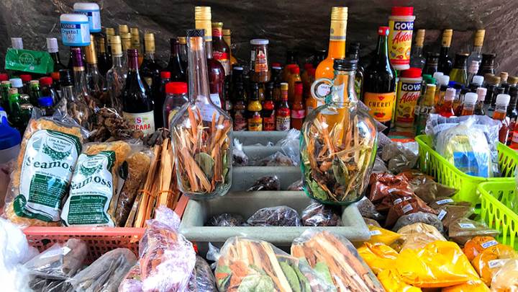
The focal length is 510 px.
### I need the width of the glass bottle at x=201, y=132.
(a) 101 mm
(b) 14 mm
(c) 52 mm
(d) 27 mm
(a) 101 mm

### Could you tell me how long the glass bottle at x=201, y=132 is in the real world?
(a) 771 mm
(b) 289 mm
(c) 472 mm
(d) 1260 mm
(b) 289 mm

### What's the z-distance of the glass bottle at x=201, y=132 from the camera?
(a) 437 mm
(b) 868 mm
(b) 868 mm

